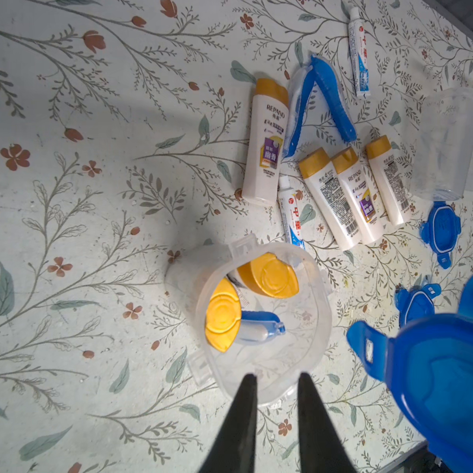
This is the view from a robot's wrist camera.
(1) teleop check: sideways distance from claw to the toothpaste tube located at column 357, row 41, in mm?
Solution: Just about 110 mm to the right.
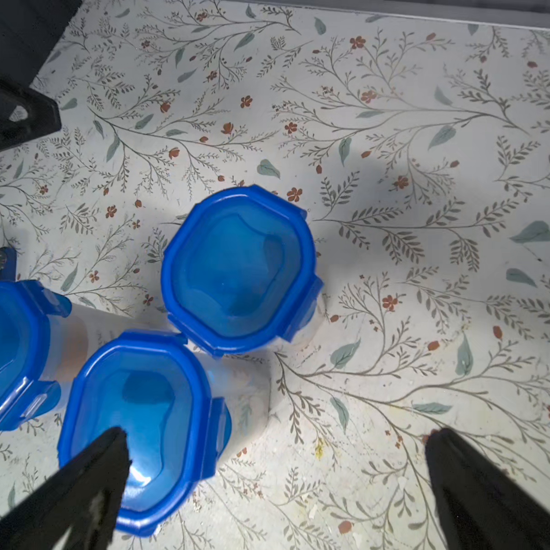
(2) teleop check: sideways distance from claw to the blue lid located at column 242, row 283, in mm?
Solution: Just about 24 mm to the left.
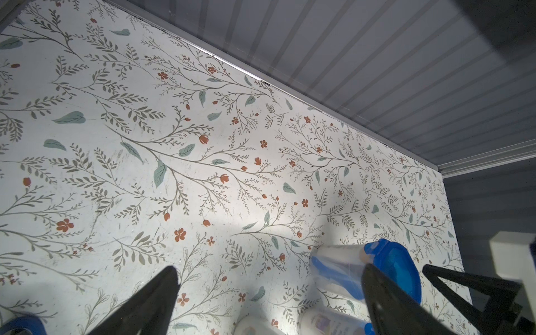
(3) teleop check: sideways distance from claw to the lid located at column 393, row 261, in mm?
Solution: Just about 160 mm to the right.
